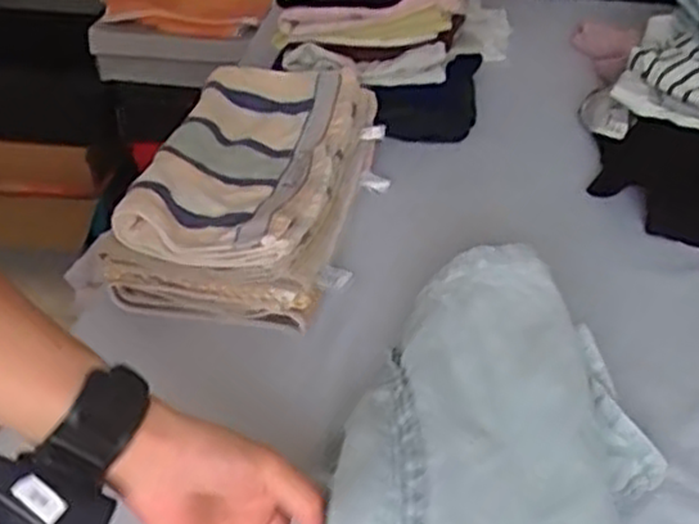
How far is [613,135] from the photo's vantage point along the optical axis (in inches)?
35.95

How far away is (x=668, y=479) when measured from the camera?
1.874ft

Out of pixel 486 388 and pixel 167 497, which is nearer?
pixel 167 497

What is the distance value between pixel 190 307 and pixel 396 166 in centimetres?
35.9

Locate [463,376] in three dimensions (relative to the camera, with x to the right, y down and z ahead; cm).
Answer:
(7.6, 7.6, 56.5)

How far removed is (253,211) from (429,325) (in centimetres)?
21.9

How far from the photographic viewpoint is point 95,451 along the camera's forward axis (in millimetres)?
420

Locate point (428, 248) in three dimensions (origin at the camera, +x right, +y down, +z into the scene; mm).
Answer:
(95, -16, 1016)

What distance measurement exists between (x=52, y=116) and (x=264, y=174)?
1058 mm

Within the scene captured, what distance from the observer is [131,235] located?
71.2 centimetres

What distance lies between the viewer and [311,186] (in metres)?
0.776

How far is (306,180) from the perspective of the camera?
2.606 feet

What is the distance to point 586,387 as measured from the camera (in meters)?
0.573

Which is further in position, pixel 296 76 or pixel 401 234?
pixel 401 234

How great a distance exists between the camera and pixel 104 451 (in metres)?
0.418

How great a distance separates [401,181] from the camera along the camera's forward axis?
999 mm

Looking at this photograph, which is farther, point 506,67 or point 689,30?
point 506,67

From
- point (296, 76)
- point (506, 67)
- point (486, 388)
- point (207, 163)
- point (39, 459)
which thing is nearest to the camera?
point (39, 459)

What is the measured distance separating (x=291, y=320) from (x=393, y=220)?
1.115 ft

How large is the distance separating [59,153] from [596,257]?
4.024 ft

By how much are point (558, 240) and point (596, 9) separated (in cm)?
62.2

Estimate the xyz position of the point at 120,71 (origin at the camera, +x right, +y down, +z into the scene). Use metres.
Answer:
(-0.439, -0.365, 1.621)

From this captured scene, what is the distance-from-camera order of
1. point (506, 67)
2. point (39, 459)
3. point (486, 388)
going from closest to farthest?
point (39, 459) < point (486, 388) < point (506, 67)
